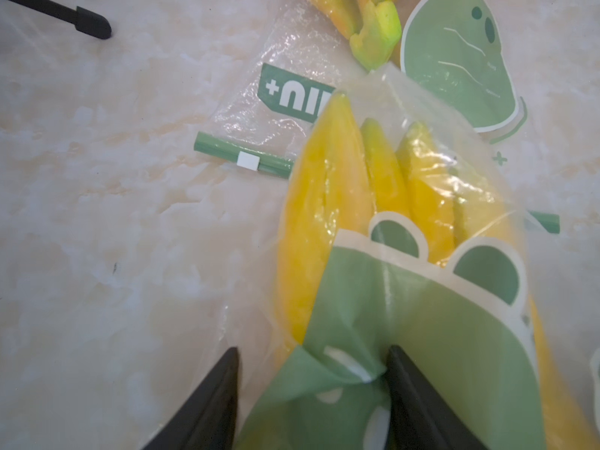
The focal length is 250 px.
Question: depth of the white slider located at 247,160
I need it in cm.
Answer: 17.5 cm

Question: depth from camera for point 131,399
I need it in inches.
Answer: 5.6 in

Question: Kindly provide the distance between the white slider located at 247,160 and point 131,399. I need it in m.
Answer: 0.143 m

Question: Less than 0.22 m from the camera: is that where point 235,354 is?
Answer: Yes

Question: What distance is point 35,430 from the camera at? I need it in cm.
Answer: 13.8 cm

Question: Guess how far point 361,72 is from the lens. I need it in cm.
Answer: 21.3 cm

